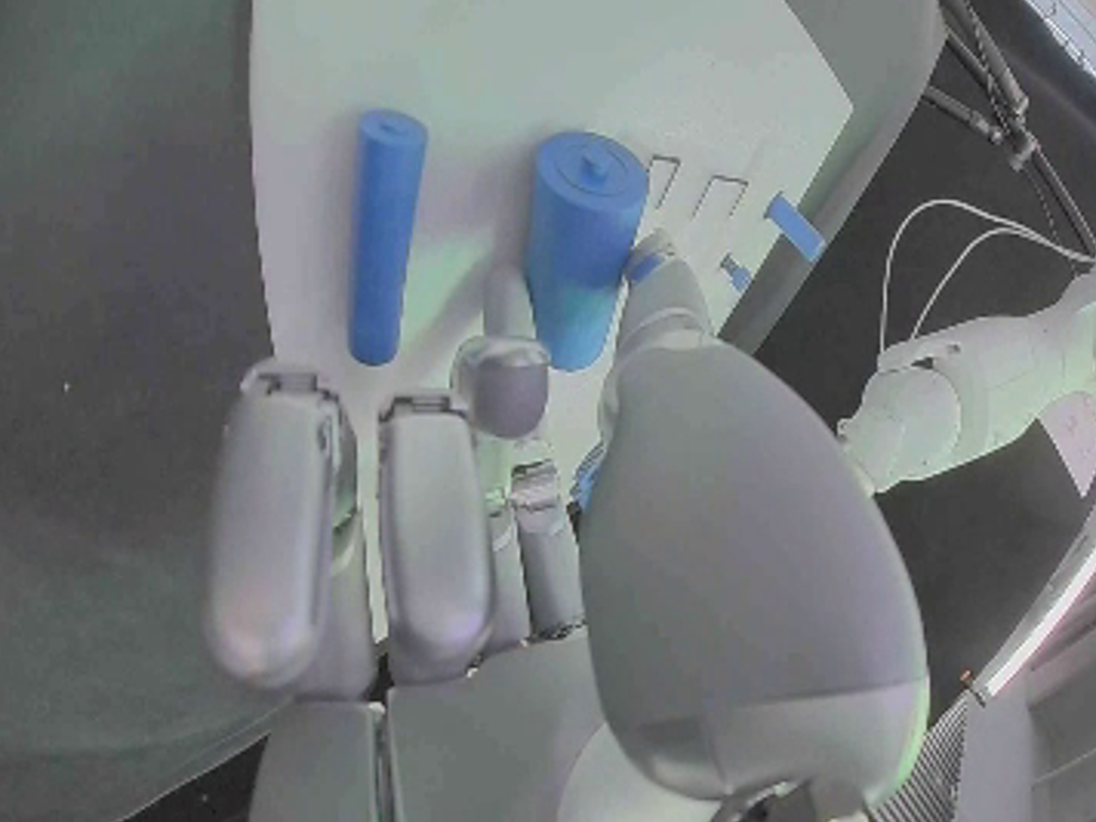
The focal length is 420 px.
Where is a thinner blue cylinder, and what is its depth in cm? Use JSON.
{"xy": [383, 229], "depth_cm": 7.6}
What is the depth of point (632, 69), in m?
0.11
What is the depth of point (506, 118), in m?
0.10
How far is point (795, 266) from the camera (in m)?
0.56
